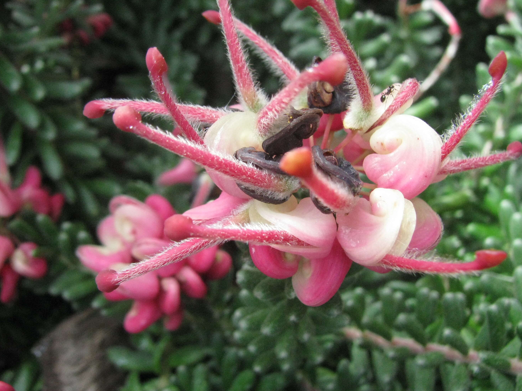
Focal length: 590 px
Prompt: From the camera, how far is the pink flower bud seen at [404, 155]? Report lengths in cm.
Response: 6.7 centimetres

